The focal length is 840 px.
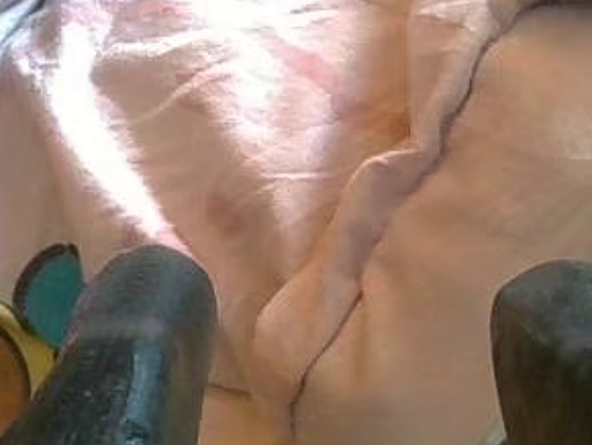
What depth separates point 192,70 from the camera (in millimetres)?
275

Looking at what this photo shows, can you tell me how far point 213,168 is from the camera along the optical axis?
25.9 centimetres

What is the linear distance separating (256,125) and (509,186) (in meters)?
0.092

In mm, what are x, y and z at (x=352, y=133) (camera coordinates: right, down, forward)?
(17, -27, 253)

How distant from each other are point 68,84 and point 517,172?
15.6 centimetres

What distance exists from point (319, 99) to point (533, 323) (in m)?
0.180

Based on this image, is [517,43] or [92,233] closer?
[517,43]

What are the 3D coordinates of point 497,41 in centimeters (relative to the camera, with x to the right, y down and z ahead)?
(5.0, -4.5, 20.9)

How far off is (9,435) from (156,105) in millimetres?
216

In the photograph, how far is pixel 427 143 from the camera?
0.699 feet

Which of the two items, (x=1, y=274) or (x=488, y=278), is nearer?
(x=488, y=278)

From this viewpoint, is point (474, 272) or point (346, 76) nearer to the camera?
point (474, 272)

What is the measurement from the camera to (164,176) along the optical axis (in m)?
0.263

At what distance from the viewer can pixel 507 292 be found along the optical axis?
104mm

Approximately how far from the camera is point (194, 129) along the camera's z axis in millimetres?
265

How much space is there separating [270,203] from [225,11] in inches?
3.15

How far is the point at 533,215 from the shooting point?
0.638 feet

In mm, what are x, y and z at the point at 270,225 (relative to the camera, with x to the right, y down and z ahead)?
(-8, 1, 246)

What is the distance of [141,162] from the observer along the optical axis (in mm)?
266

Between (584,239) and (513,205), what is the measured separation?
0.018m

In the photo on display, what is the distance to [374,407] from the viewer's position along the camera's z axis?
0.690ft
